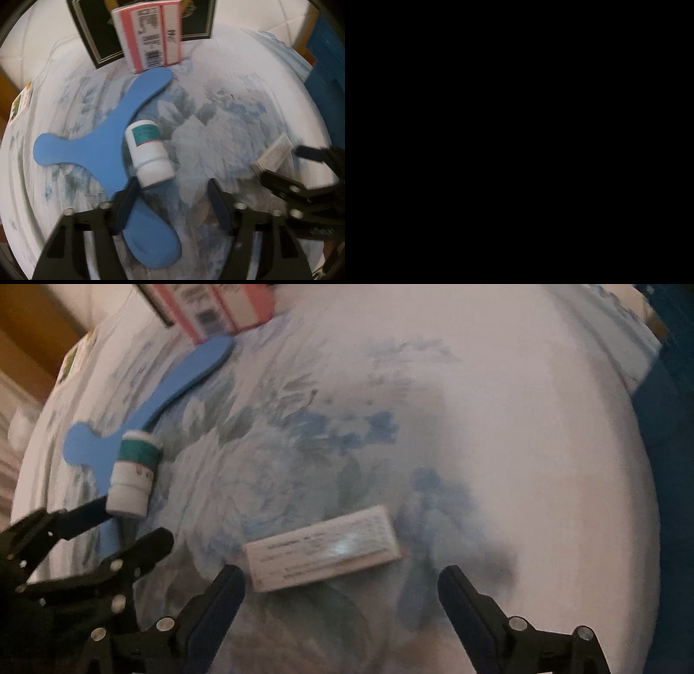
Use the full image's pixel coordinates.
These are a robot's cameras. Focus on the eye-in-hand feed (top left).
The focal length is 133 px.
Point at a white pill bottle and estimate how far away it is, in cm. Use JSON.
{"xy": [149, 150], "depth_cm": 11.6}
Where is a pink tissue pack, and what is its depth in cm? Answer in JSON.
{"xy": [149, 32], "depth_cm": 12.3}
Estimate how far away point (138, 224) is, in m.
0.107
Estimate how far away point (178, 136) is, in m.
0.148
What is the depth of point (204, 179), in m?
0.130
